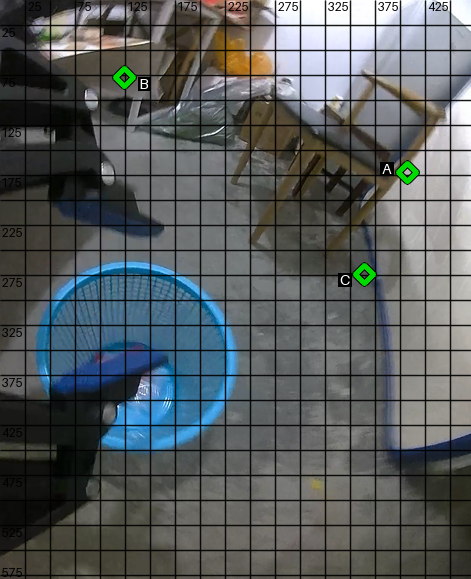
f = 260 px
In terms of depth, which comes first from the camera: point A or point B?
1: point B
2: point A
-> 1
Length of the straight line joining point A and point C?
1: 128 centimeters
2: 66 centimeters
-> 2
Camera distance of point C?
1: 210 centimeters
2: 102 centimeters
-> 2
